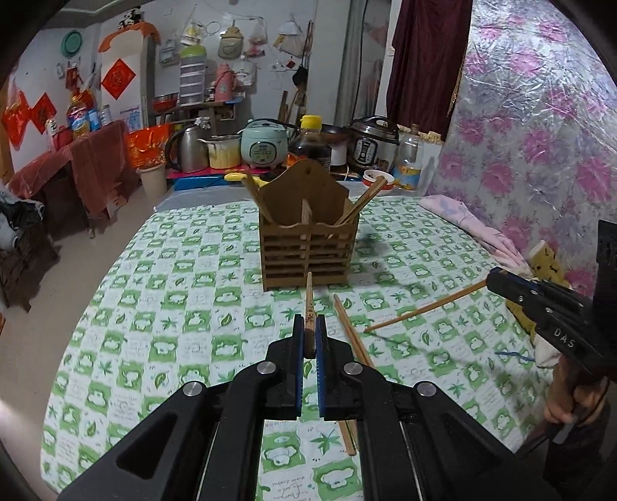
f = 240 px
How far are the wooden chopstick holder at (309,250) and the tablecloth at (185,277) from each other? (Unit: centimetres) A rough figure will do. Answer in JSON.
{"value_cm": 23}
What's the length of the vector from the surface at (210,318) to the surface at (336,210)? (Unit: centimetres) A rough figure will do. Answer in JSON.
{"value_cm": 26}
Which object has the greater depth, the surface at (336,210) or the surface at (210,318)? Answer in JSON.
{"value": "surface at (336,210)"}
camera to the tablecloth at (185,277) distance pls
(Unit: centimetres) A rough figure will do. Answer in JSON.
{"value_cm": 39}
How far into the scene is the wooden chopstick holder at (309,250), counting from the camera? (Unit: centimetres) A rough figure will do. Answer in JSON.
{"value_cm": 36}
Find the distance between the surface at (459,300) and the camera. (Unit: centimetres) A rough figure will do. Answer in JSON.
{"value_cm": 39}
